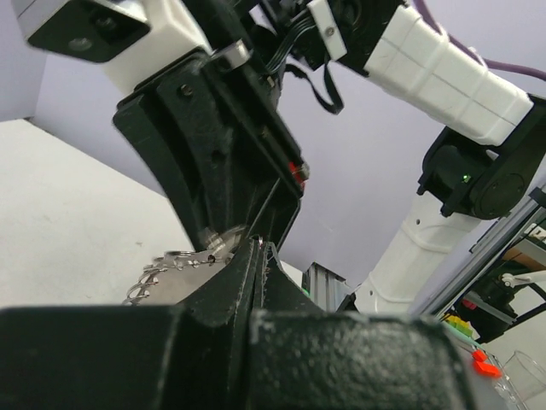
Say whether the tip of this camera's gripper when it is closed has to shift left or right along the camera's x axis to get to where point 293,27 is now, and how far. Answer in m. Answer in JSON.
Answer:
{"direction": "right", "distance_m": 0.020}

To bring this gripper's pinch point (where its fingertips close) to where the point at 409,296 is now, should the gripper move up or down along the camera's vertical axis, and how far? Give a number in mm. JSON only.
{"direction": "down", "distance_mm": 98}

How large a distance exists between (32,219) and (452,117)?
0.572 metres

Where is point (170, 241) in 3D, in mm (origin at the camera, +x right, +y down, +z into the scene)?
(-188, 60, 626)

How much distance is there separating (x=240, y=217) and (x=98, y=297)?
37.1 cm

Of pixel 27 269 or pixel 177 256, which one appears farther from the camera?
pixel 27 269

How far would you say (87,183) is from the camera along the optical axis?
646 mm

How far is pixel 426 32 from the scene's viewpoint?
0.820ft

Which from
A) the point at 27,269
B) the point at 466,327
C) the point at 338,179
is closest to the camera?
the point at 27,269

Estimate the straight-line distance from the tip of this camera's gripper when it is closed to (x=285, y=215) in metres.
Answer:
0.053

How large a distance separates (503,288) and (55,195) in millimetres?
1494

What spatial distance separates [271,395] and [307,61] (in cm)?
23.1

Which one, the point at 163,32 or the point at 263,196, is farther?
the point at 263,196

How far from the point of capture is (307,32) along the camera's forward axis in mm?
218

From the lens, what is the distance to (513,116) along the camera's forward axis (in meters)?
0.312

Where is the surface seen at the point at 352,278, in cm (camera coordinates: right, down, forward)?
(20.0, 17.2, 82.4)

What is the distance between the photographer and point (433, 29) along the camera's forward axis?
25.5 centimetres

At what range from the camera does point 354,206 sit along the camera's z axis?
29.62 inches

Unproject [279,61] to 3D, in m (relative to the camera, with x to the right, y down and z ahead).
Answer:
(0.006, -0.099, 0.226)

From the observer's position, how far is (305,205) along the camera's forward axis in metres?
0.765

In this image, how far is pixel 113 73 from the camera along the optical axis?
0.164m

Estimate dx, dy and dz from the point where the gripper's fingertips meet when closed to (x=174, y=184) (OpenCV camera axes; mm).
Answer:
(-44, -29, 21)

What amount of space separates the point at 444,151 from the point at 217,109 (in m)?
0.318

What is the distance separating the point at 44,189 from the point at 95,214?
96 millimetres

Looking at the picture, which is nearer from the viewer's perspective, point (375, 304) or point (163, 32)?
point (163, 32)

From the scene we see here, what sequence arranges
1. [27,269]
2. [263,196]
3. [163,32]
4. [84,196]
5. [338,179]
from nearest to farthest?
1. [163,32]
2. [263,196]
3. [27,269]
4. [84,196]
5. [338,179]

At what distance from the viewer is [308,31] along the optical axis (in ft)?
0.712
